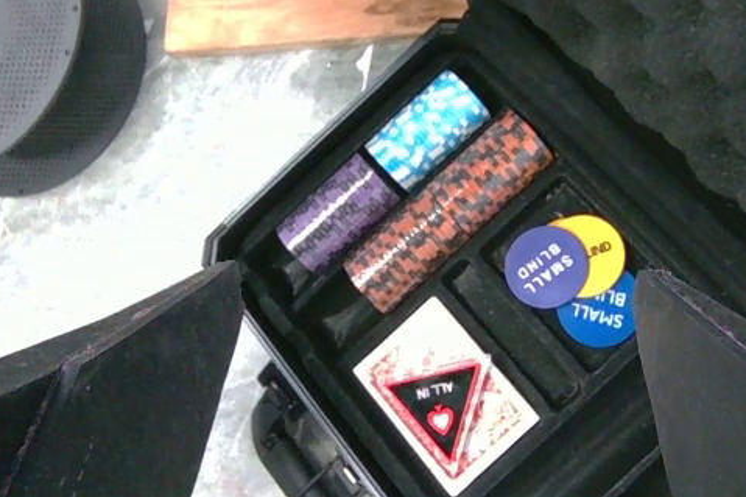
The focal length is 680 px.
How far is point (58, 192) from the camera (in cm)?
48.9
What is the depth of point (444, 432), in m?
0.370
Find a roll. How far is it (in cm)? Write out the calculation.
Pixel: (444, 114)
Endpoints: (385, 171), (469, 90)
Size in the image = sqrt((469 - 385)**2 + (171 - 90)**2) = 117 px
Real size ~ 6.8 cm
Depth = focal length * real size / size in the image = 680 * 6.8 / 117 = 39.5 cm
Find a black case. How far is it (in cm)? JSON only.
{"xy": [581, 468], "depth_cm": 37.2}
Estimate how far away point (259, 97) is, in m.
0.470
